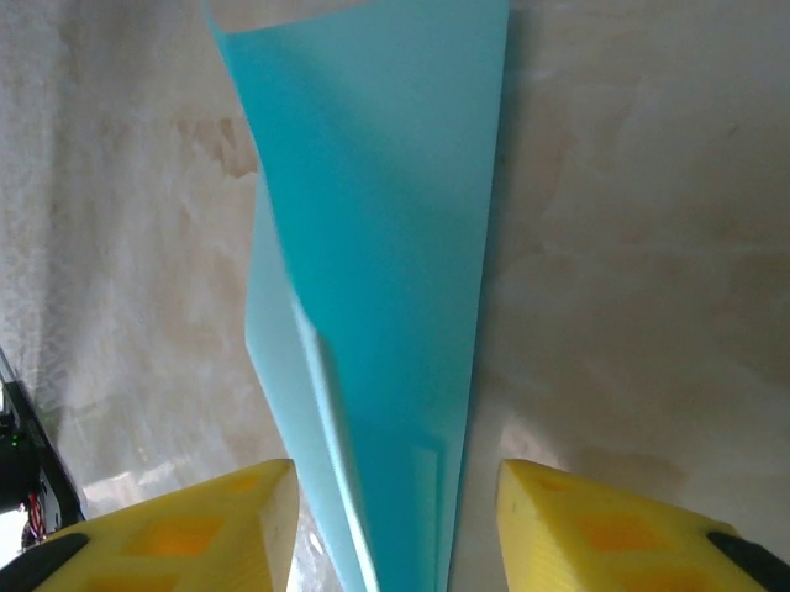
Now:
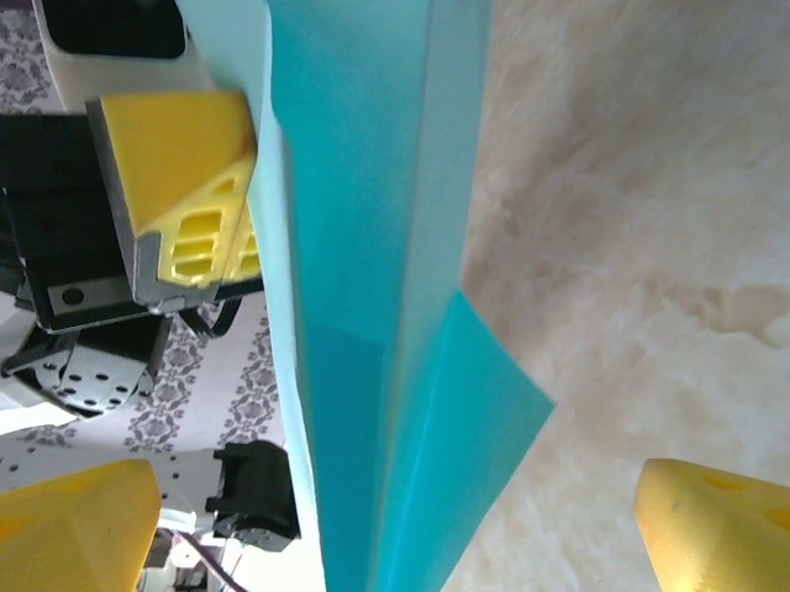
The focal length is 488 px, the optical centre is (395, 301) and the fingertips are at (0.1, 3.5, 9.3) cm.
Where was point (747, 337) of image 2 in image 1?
[256, 178]
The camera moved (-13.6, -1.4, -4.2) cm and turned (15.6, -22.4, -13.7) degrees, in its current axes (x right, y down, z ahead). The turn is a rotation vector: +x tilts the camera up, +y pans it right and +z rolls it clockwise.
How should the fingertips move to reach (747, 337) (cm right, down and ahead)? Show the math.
Match in image 1: (256, 178)
Lens distortion: small
Corrected for the turn = (256, 178) rotated by (-15.6, 22.4, 13.7) degrees = (467, 310)
Parallax in x = 467 − 747 = -280 px
Pixels from centre = 467 − 395 = 72 px
Depth = (focal length × move right − pixels from centre × move ahead) / parallax = (488 × (-13.6) − 72 × (-4.2)) / (-280) = (-6636.8 − (-302.4)) / (-280) = -6334.4 / (-280) = 22.6 cm
Right of the camera ≈ 16.6 cm
Down from the camera ≈ 1.7 cm
From the fingertips = (right, down, depth) − fingertips = (16.6, 1.7, 22.6) − (0.1, 3.5, 9.3) = (16.5, -1.8, 13.3) cm
Between the fingers? no
